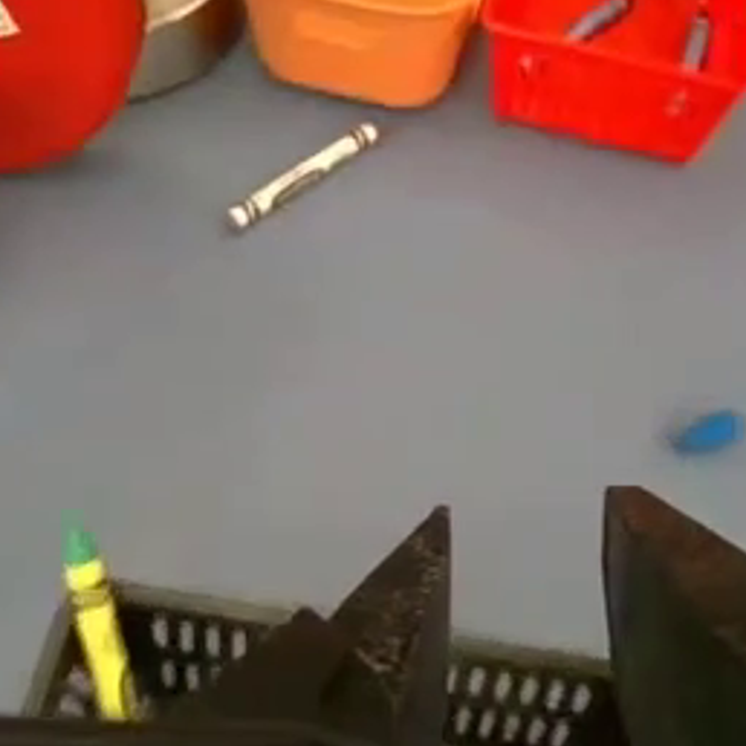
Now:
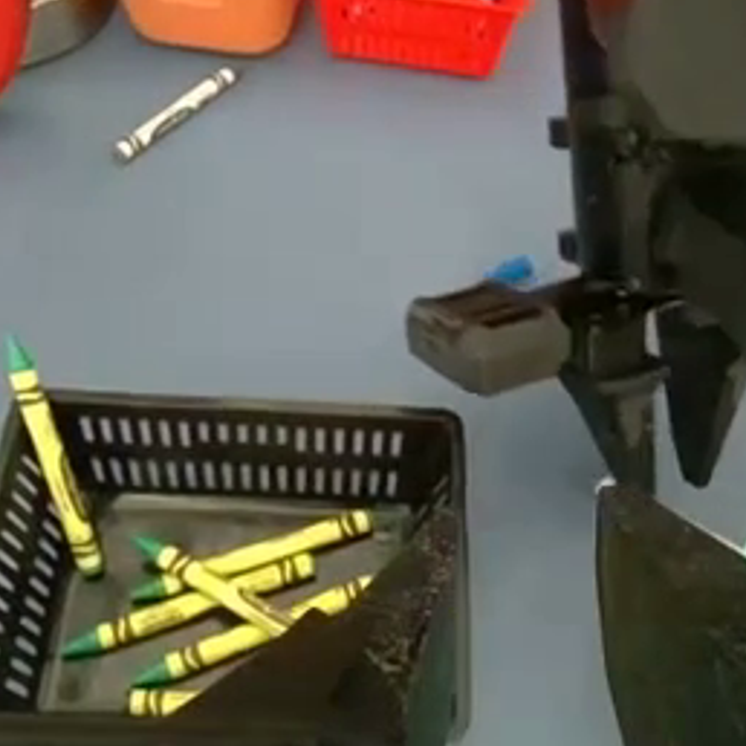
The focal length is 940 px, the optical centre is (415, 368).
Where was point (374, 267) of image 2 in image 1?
[540, 403]
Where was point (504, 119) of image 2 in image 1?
[707, 213]
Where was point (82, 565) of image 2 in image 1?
out of view
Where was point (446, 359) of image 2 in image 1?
hidden
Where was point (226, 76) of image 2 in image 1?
[369, 134]
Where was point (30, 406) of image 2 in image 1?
[89, 610]
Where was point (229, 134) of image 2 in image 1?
[368, 207]
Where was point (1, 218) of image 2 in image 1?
[81, 291]
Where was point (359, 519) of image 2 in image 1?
out of view
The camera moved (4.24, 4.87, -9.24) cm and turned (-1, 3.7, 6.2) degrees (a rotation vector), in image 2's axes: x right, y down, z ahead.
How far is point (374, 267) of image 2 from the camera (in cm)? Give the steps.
Same point in image 1: (540, 403)
Lens distortion: small
With the camera's turn undone = (540, 403) rotated by (1, -3.7, -6.2) degrees = (481, 376)
Shift in y = 376 − 267 = 109 px
Pixels from centre = 376 − 368 = 8 px
Depth = (focal length × move down − pixels from centre × move ahead) / shift = (940 × 4.87 − 8 × (-9.24)) / 109 = (4577.8 − (-73.92)) / 109 = 4651.72 / 109 = 42.7 cm
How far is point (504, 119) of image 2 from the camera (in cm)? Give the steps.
Same point in image 1: (707, 213)
Lens distortion: small
With the camera's turn undone = (707, 213) rotated by (1, -3.7, -6.2) degrees = (624, 172)
Shift in x = 624 − 504 = 120 px
Pixels from centre = 624 − 415 = 209 px
Depth = (focal length × move right − pixels from centre × move ahead) / shift = (940 × 4.24 − 209 × (-9.24)) / 120 = (3985.6 − (-1931.16)) / 120 = 5916.76 / 120 = 49.3 cm
